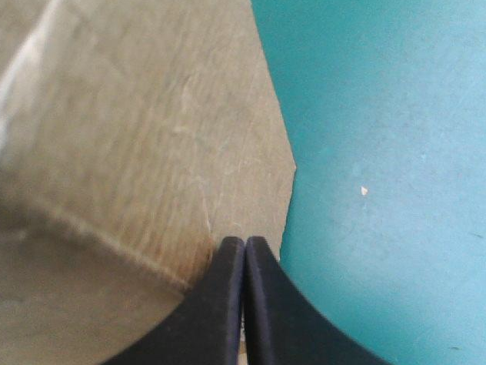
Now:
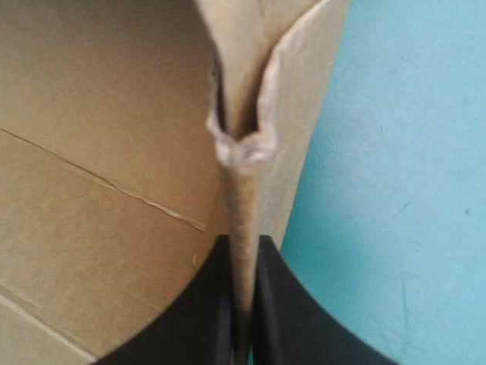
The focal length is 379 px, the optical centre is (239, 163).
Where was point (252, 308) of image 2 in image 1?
on the gripper
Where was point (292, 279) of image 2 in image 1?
on the gripper
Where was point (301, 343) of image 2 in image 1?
on the gripper
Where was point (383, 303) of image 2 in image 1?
out of view
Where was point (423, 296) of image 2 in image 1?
out of view
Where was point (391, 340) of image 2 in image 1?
out of view
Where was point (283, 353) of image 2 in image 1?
on the gripper
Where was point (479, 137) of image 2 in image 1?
out of view
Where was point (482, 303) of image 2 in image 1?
out of view
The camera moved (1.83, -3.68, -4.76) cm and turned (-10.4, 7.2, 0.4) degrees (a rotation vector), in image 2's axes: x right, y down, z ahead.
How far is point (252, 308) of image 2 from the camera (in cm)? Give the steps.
Match in image 1: it moves with the camera, so can't triangulate
Depth by eye ≈ 9.5 cm
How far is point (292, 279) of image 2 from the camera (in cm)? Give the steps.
Match in image 1: it moves with the camera, so can't triangulate
Depth by eye ≈ 9.2 cm
